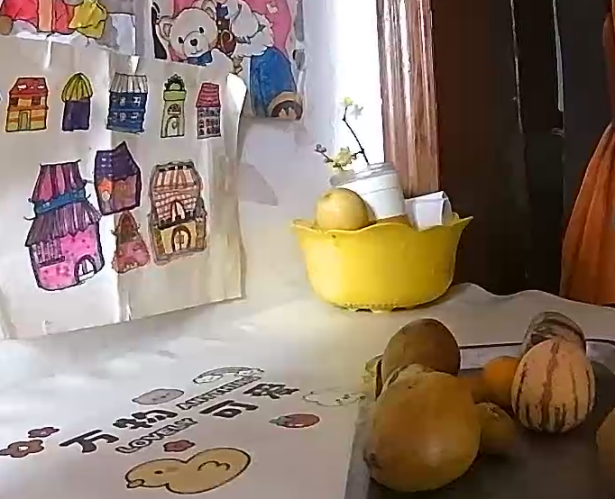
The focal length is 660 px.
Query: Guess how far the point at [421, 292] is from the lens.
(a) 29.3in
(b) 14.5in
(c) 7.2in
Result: (a) 29.3in
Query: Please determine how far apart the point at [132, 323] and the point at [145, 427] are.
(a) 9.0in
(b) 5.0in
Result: (a) 9.0in
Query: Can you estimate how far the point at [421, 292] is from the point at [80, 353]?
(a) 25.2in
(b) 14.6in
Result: (b) 14.6in
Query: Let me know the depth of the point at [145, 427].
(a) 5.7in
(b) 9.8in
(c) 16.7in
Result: (c) 16.7in
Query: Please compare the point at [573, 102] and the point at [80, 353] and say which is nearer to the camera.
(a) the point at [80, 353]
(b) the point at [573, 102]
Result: (a) the point at [80, 353]
